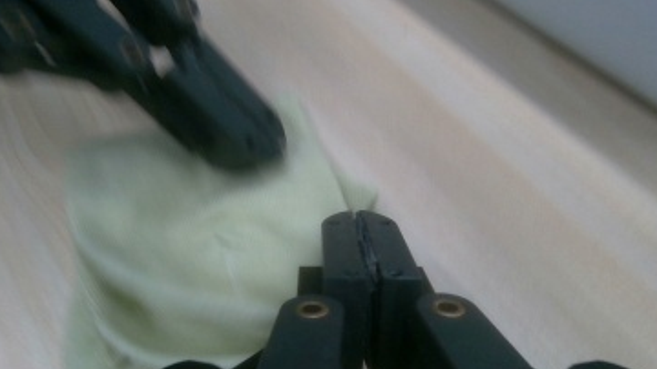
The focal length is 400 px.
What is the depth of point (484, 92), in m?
0.175
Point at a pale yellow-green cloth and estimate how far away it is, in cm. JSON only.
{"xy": [198, 234], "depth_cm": 13.0}
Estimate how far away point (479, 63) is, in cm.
18.4
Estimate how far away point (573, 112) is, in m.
0.168
